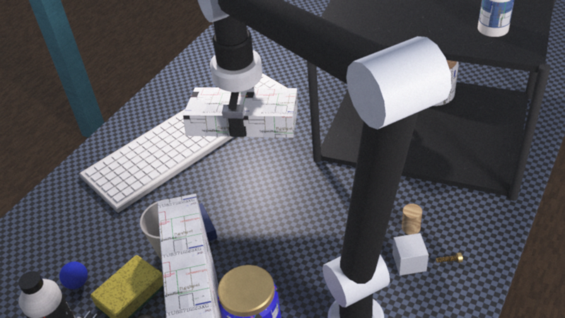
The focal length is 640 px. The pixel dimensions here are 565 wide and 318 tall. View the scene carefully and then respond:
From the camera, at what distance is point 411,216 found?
101.9 centimetres

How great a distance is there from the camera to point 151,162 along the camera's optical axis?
3.926ft

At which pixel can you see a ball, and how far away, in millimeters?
(73,275), 995 millimeters

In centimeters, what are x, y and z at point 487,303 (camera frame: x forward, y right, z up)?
(94.3, 30.1, -21.2)

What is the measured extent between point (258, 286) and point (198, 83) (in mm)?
629

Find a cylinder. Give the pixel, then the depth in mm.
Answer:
[412,219], 1020 mm

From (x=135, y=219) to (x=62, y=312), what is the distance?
0.770ft

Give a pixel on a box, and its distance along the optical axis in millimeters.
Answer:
(257,117), 987 millimeters

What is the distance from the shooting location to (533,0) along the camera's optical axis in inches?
40.40

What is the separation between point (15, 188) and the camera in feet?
8.231

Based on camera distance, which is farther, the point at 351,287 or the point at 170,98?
the point at 170,98

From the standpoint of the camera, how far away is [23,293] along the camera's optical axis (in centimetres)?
89.0

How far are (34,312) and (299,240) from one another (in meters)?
0.413

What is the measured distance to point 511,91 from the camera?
4.167 feet

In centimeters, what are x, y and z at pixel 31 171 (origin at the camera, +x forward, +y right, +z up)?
(256.9, -100.1, -5.2)

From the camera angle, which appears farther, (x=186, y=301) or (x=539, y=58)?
(x=539, y=58)

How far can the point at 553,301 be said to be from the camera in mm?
1960

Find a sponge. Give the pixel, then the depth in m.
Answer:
[128,289], 0.973 m

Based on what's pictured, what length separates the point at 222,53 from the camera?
0.922 m

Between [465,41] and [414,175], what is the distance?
27.0 centimetres

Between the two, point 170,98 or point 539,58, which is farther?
point 170,98
